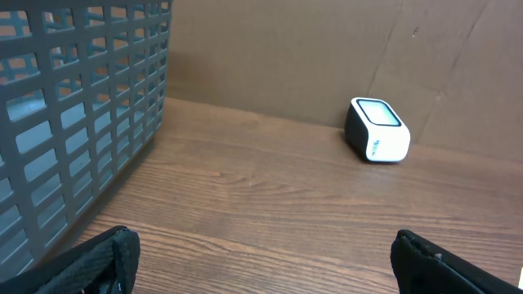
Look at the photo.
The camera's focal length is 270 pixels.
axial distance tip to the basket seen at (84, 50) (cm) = 14.2
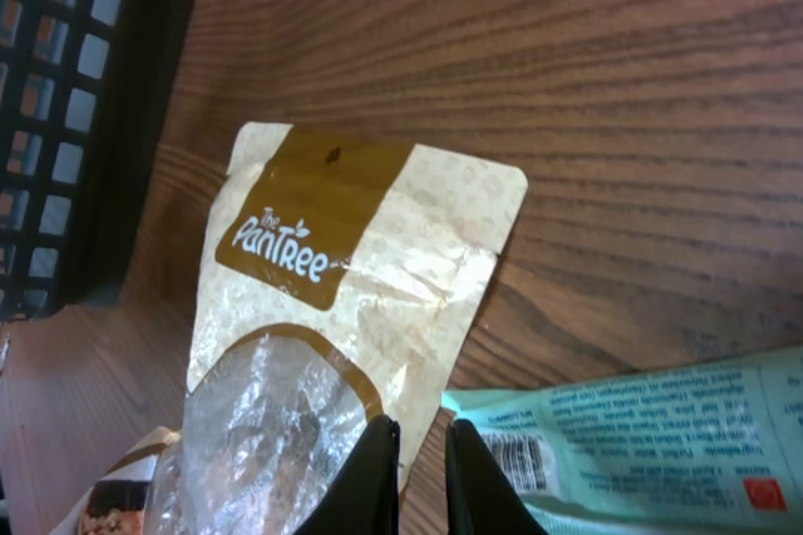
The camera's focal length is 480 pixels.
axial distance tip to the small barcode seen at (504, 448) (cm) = 2.2
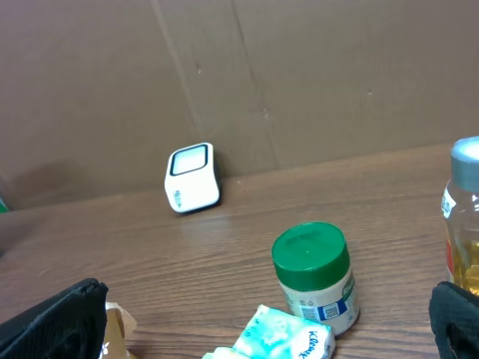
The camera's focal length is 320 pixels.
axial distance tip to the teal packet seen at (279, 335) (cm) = 11.4
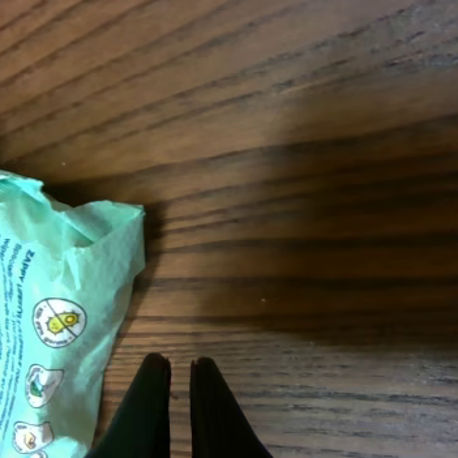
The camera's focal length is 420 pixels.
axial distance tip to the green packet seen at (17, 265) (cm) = 1.3
